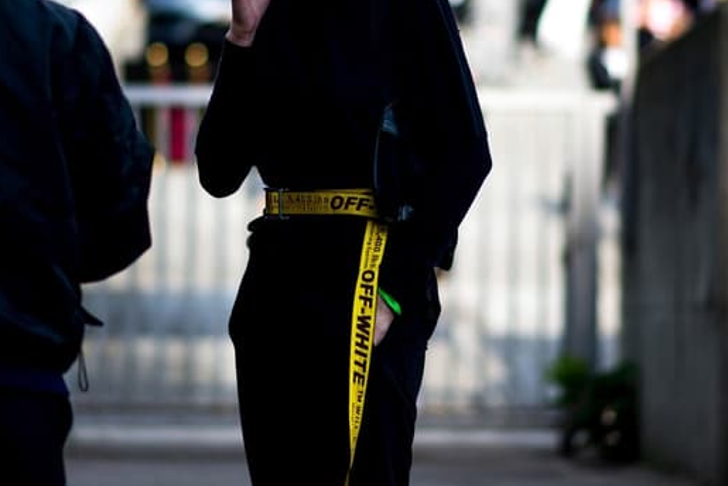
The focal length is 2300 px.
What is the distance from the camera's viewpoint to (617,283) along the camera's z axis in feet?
46.7

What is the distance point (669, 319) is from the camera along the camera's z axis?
32.4 feet

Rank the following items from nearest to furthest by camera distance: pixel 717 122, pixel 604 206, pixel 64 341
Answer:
pixel 64 341, pixel 717 122, pixel 604 206

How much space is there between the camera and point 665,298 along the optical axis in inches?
395

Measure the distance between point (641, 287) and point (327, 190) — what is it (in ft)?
23.2

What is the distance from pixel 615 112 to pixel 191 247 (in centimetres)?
226

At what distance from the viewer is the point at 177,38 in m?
24.2

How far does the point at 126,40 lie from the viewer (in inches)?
975

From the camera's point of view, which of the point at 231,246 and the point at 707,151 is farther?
the point at 231,246

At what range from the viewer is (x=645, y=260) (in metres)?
10.7

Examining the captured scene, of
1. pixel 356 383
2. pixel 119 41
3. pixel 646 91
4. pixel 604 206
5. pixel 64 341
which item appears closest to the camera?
pixel 64 341

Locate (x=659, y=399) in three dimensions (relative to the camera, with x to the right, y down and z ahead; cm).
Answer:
(129, 68, 1003)

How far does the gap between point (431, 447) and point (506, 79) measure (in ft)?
34.2

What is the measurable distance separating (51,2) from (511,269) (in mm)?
8523

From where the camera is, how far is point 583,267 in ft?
37.9

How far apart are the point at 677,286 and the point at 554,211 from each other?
2131 mm

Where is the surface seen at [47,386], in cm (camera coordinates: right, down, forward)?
(-44, 20, 324)

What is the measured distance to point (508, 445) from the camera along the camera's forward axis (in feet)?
37.9

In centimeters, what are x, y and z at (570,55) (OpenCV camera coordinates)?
(190, -172, 2113)

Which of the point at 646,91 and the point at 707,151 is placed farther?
the point at 646,91

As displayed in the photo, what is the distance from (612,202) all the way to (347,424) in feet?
41.0

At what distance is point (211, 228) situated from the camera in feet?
38.6

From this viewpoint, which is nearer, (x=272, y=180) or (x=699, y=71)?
(x=272, y=180)
